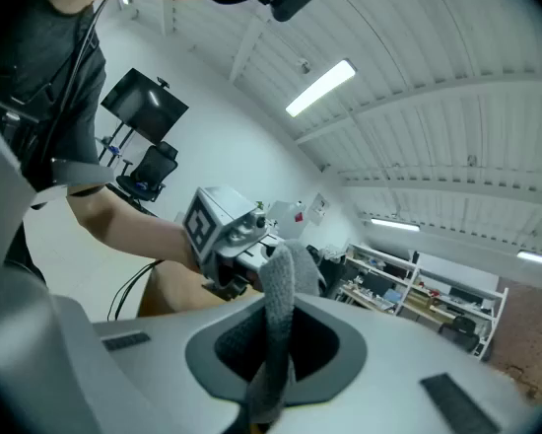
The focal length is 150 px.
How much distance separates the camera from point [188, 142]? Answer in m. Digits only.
2.19

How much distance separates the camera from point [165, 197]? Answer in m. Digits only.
2.15

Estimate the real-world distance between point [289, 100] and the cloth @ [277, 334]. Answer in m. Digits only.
3.02

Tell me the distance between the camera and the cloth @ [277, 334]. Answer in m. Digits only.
0.08

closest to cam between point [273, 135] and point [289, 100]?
point [289, 100]

